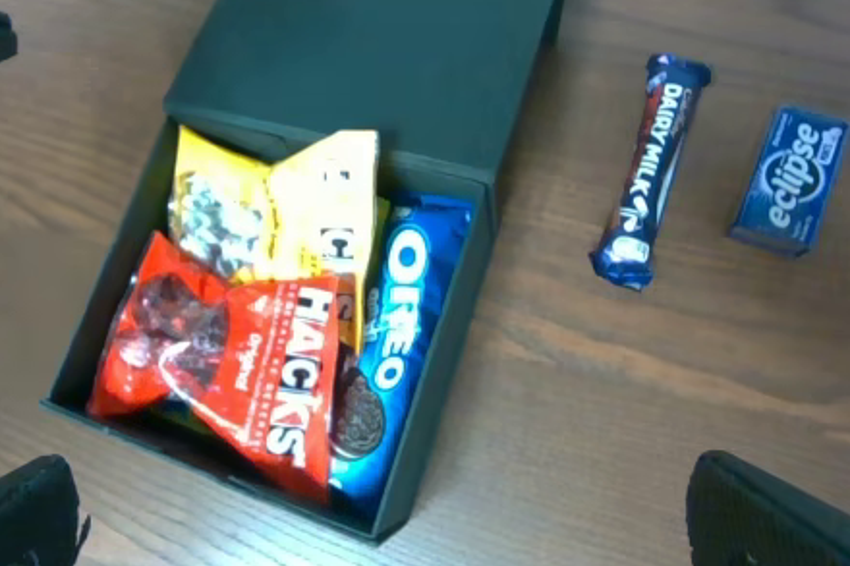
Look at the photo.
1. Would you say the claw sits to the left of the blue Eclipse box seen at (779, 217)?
Yes
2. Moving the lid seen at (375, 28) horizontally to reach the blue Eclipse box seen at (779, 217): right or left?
Right
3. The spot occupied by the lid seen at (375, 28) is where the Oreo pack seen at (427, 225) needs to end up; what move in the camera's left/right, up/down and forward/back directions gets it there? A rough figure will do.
3 centimetres left, 11 centimetres up and 2 centimetres forward
